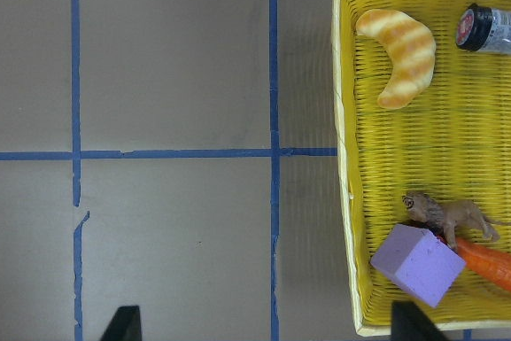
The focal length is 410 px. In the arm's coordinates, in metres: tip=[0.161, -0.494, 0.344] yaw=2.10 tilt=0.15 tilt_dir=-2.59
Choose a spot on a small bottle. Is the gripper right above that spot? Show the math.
Small bottle: pixel (485, 28)
Where the gripper would land: (247, 225)
Error right in the picture: about 0.260 m
Error up in the picture: about 0.209 m
Picture right, in the arm's axes = (cos(yaw), sin(yaw)) = (cos(2.10), sin(2.10)) = (-0.505, 0.863)
Picture up, in the arm's axes = (-sin(yaw), cos(yaw)) = (-0.863, -0.505)
Move = error right * picture right + error up * picture up = 0.260 * (-0.505, 0.863) + 0.209 * (-0.863, -0.505) = (-0.312, 0.119) m
New position = tip + move = (0.161, -0.494) + (-0.312, 0.119) = (-0.151, -0.375) m
Length of the move = sqrt((-0.312)^2 + 0.119^2) = 0.334 m
Lined up (within 0.02 m)? 0.334 >= 0.02, so no
